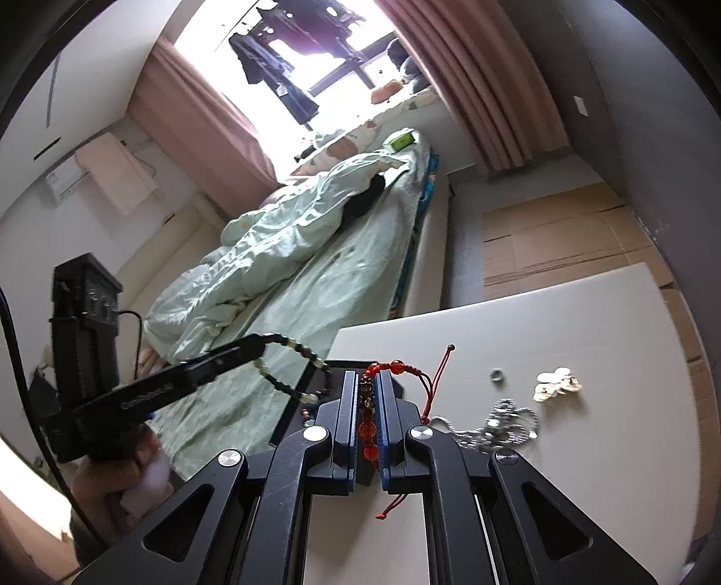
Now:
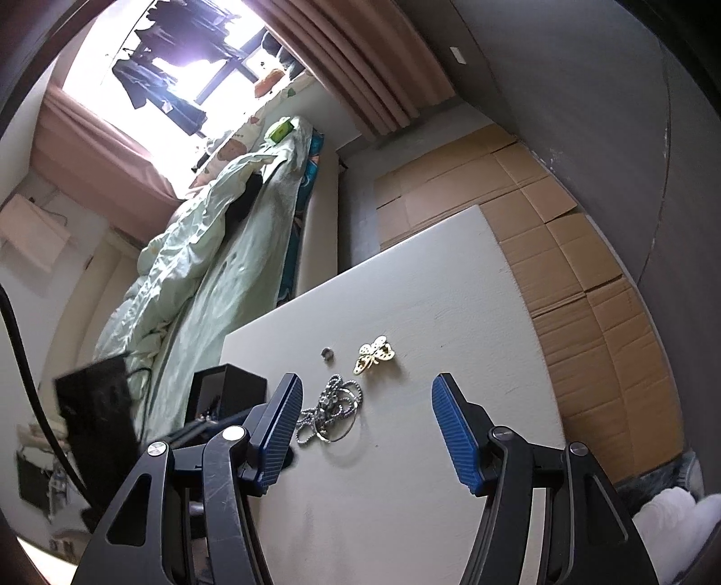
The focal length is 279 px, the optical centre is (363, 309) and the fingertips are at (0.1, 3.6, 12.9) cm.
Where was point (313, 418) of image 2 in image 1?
[474, 442]
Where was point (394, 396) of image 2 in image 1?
[575, 430]
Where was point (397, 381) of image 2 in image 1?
[579, 415]
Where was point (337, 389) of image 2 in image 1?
[509, 415]
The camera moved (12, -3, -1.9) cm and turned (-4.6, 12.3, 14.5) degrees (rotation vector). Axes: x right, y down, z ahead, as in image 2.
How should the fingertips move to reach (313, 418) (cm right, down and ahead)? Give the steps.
Same point in image 1: (474, 442)
Lens distortion: too large to triangulate
Depth: about 25.1 cm
Right of the camera: about -4.8 cm
Down from the camera: about 10.5 cm
From the fingertips = (right, down, depth) - fingertips = (-4.8, 10.5, 25.1) - (0.1, 3.6, 12.9) = (-4.9, 6.9, 12.2) cm
Between the fingers? no
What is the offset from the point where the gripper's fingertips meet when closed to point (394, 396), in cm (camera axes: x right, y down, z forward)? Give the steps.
Same point in image 1: (575, 430)
Lens distortion: too large to triangulate
Depth: about 21.6 cm
Right of the camera: about 2.5 cm
Down from the camera: about 7.0 cm
From the fingertips = (right, down, depth) - fingertips = (2.5, 7.0, 21.6) - (0.1, 3.6, 12.9) = (2.4, 3.4, 8.7) cm
Between the fingers? no
